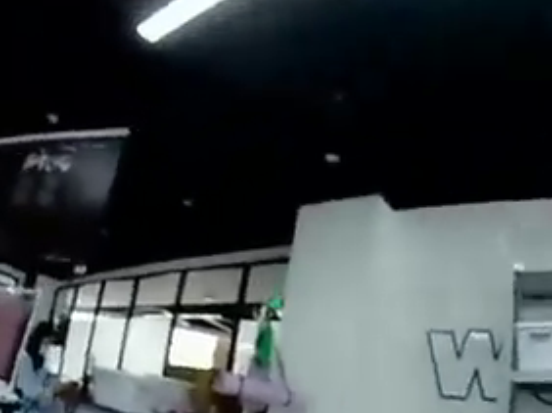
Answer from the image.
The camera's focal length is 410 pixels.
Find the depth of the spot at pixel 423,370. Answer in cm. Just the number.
242.2
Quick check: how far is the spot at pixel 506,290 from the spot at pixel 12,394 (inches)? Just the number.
105.5
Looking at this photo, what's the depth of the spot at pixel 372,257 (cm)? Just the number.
292.6
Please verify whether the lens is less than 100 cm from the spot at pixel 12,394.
Yep.
